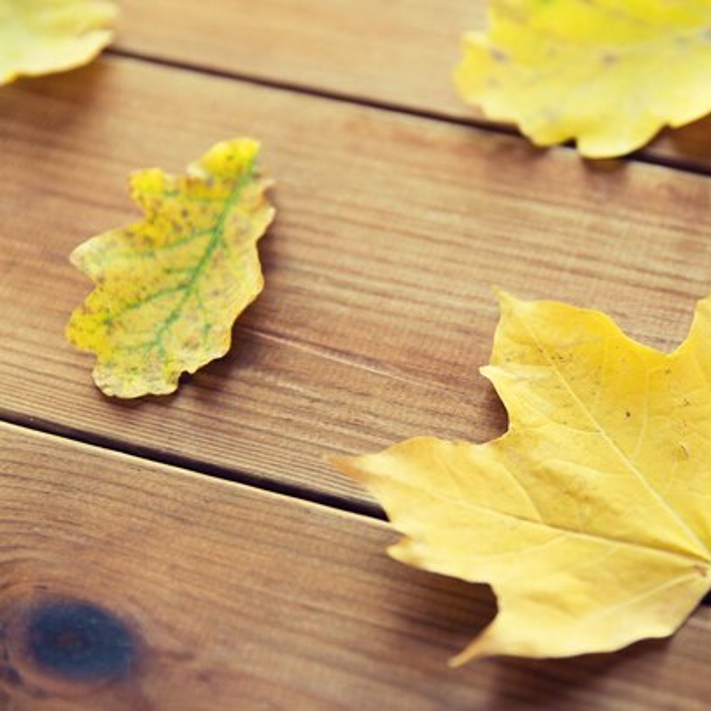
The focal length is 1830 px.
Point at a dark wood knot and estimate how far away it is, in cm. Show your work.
Position in the image: (77, 641)
Opposite edges: (25, 627), (133, 659)
Span in pixels = sqrt((133 - 25)^2 + (659 - 627)^2) = 113 px
Actual span: about 2.3 cm
Distance from the camera = focal length * actual span / span in pixels = 1830 * 2.3 / 113 = 37.2 cm
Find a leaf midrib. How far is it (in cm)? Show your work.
Position in the image: (205, 256)
Opposite edges: (156, 349), (253, 160)
Span in pixels = sqrt((253 - 156)^2 + (349 - 160)^2) = 212 px
Actual span: about 4.9 cm
Distance from the camera = focal length * actual span / span in pixels = 1830 * 4.9 / 212 = 42.3 cm
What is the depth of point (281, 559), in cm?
37.5
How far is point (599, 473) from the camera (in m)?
0.368
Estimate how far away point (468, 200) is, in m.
0.432
